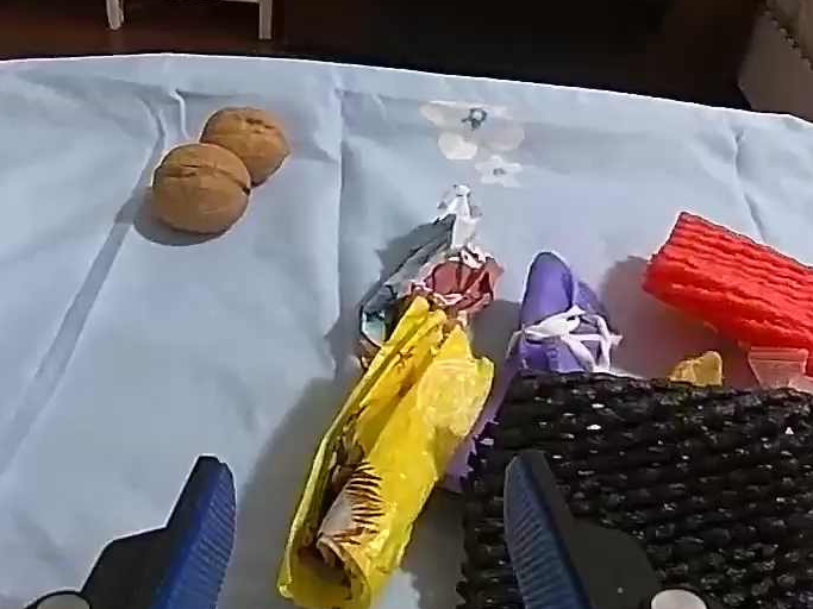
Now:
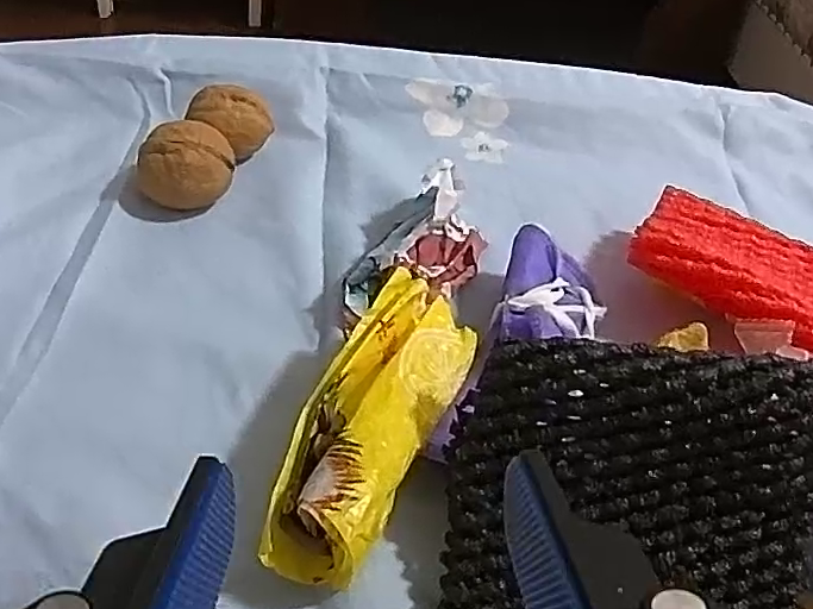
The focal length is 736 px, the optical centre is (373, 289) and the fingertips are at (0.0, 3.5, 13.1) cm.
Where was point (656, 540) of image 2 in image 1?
[671, 572]
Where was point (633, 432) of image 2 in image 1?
[651, 466]
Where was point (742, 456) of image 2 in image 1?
[757, 489]
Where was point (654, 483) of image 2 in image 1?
[669, 516]
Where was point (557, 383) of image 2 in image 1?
[576, 417]
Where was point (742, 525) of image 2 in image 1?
[755, 556]
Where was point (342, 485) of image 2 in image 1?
[361, 518]
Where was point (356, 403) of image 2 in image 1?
[374, 435]
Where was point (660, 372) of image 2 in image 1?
[677, 408]
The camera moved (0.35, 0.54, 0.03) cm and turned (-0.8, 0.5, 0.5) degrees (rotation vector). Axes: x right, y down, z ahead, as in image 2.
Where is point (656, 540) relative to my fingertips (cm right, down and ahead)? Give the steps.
Same point in image 1: (671, 572)
Lens distortion: too large to triangulate
Estimated depth ≈ 16.3 cm
Right of the camera ≈ 6.9 cm
Down from the camera ≈ 6.1 cm
From the fingertips = (right, down, depth) − fingertips = (6.9, 6.1, 16.3) − (0.0, 3.5, 13.1) = (6.9, 2.6, 3.2) cm
Is that point where the fingertips would close? no
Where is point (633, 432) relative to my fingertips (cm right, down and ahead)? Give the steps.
Same point in image 1: (651, 466)
Lens distortion: too large to triangulate
Estimated depth ≈ 16.7 cm
Right of the camera ≈ 6.3 cm
Down from the camera ≈ 3.4 cm
From the fingertips = (right, down, depth) − fingertips = (6.3, 3.4, 16.7) − (0.0, 3.5, 13.1) = (6.3, -0.1, 3.6) cm
Is that point where the fingertips would close? no
